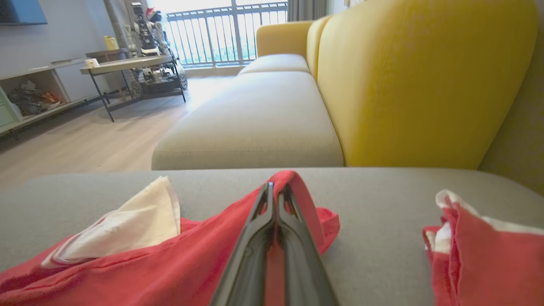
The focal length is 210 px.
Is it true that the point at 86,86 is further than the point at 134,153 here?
Yes

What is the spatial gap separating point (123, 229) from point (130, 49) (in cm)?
301.3

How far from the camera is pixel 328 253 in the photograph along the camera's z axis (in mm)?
232

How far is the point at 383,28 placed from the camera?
1.299 ft

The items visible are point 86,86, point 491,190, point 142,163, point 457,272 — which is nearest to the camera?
point 457,272

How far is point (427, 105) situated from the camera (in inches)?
16.51

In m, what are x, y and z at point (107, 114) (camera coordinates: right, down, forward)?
(-1.695, -0.574, 2.115)

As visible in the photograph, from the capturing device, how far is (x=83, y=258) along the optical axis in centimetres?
19.8

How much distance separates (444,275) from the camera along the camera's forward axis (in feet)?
0.57

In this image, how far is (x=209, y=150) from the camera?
0.58 meters

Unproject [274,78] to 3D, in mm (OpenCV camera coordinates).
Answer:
(14, -537, 1229)

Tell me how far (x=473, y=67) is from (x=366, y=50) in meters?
0.20

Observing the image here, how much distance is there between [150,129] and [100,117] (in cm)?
87.3

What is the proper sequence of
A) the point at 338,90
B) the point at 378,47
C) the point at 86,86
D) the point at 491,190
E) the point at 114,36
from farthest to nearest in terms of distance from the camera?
the point at 114,36 > the point at 86,86 > the point at 338,90 > the point at 378,47 > the point at 491,190

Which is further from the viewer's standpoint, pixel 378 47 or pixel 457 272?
pixel 378 47

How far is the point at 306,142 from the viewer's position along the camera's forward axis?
57.1 cm

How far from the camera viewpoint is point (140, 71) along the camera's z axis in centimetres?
263.6

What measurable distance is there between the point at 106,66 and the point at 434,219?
91.23 inches

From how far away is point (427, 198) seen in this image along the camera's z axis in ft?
1.03

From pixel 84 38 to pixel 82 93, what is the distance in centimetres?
93.6

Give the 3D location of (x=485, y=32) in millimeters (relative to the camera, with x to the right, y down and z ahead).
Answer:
(369, -239, 340)

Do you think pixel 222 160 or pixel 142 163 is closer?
pixel 222 160

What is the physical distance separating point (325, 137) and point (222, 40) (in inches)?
144.90
